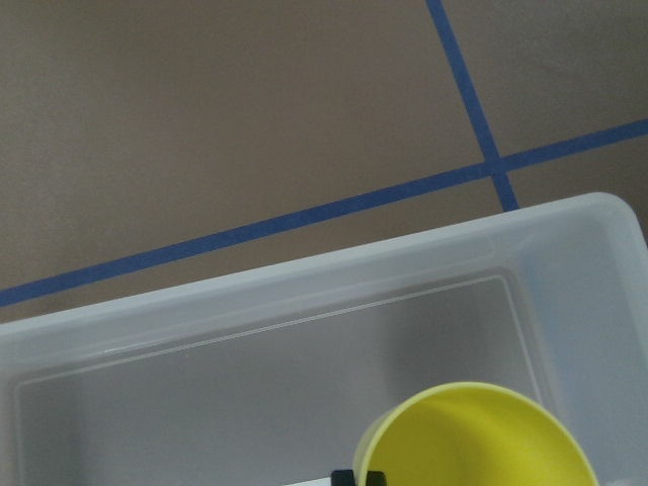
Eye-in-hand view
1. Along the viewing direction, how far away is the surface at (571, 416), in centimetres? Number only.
25.4
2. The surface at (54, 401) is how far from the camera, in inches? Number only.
10.4
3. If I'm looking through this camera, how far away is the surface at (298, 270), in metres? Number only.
0.180
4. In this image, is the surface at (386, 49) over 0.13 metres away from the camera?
Yes
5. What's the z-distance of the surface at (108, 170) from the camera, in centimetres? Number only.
29.7
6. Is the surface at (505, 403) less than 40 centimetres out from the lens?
Yes
